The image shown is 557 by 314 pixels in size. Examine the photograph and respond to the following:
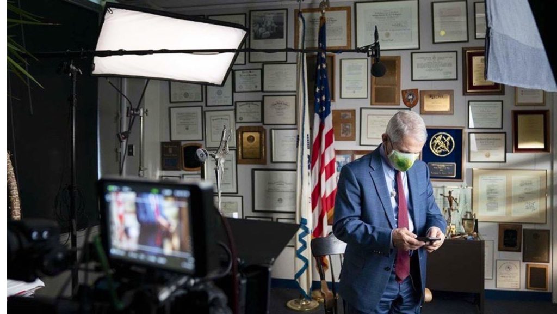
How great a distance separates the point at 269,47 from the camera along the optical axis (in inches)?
151

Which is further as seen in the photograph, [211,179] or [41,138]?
[211,179]

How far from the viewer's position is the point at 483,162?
11.6 ft

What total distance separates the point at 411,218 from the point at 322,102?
181 centimetres

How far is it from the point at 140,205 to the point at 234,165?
10.7 feet

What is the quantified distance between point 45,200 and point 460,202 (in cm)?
329

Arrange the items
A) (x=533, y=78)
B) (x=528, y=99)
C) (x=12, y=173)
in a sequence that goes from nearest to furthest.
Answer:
(x=533, y=78) < (x=12, y=173) < (x=528, y=99)

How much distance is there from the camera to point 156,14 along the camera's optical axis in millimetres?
1962

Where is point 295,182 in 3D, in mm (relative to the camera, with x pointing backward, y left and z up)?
(-3811, -152, -232)

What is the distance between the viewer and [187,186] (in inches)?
23.3

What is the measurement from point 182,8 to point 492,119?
2978mm

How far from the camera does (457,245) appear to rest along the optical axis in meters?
3.11

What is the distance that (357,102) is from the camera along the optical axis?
3699 millimetres

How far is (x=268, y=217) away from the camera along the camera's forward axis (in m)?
3.86

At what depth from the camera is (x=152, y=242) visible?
2.13 ft

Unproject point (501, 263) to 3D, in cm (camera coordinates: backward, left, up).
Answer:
(-353, -189, -90)

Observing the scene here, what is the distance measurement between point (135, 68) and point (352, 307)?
1661 millimetres

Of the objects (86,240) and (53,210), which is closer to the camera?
(86,240)

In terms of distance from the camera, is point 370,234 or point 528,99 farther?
point 528,99

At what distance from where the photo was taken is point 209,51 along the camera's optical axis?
1.63 m

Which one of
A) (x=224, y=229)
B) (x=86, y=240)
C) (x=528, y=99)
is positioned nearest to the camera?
(x=86, y=240)

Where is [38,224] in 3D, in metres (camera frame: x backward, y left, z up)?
(-0.67, 0.39, -0.11)

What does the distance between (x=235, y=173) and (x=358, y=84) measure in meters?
1.38
